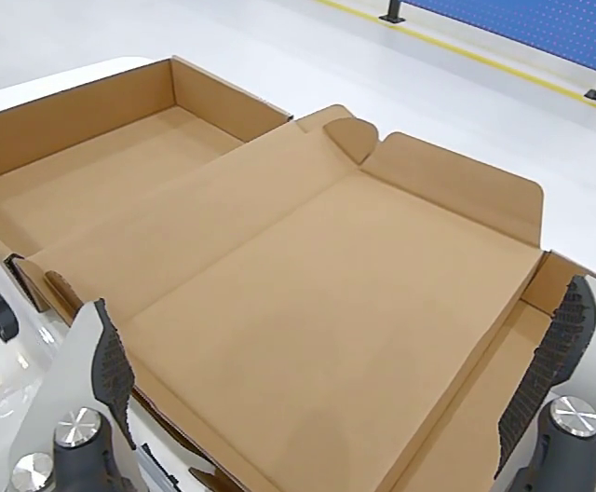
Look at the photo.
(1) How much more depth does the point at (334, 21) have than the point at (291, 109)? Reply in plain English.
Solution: About 0.77 meters further away.
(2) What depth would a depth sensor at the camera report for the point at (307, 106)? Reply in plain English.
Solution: It's roughly 2.11 meters from the lens.
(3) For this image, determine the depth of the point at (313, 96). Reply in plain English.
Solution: It's about 2.18 meters away.
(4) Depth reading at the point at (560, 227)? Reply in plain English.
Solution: 1.58 meters, roughly.
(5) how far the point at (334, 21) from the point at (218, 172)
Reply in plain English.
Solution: Best guess: 2.76 meters.
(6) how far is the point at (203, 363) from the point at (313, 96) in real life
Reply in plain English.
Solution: 2.03 meters or so.
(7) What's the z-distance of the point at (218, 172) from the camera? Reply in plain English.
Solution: Roughly 0.43 meters from the viewpoint.
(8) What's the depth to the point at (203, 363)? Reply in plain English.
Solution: Approximately 0.30 meters.
